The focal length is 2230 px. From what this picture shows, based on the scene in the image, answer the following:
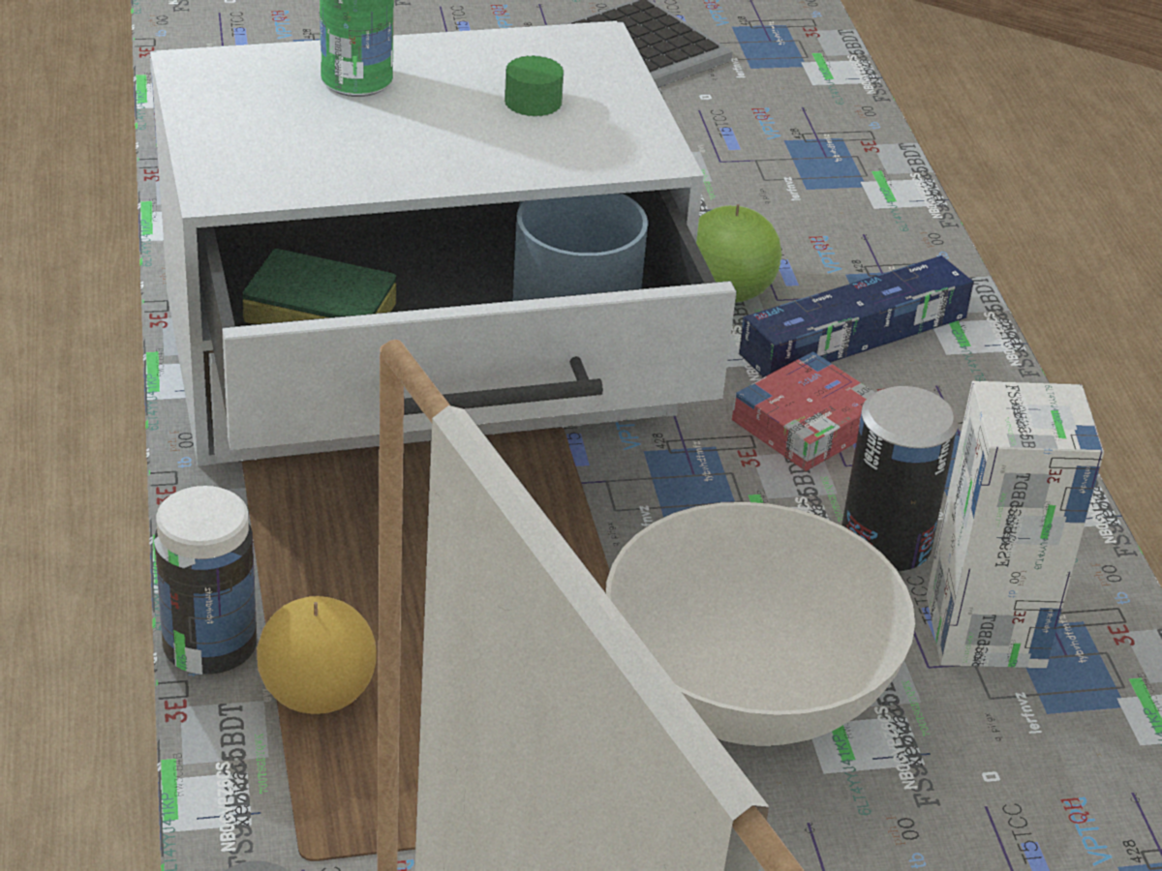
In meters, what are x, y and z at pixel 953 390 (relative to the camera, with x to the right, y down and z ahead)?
(0.292, -0.035, 1.747)

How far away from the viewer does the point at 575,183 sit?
1.549 metres

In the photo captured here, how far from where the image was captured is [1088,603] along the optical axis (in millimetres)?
1562

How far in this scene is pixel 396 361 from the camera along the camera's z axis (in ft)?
3.228

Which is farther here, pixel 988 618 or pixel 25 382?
pixel 25 382

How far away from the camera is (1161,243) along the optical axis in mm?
3533

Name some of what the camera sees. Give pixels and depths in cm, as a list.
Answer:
- bowl (765, 617): 151.1 cm
- box (857, 315): 175.2 cm

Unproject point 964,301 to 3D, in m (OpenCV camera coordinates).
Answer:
(0.312, -0.109, 1.810)

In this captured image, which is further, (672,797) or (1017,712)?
(1017,712)

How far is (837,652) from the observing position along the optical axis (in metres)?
1.483

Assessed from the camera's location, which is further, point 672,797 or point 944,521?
point 944,521

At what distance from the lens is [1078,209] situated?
3.597 meters

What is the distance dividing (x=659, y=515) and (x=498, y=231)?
25.2 centimetres

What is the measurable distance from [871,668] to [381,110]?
53.4 centimetres

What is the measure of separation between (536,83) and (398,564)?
0.617m

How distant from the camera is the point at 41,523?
285.6cm

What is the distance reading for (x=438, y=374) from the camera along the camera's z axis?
1.460 metres

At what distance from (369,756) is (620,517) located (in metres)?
0.293
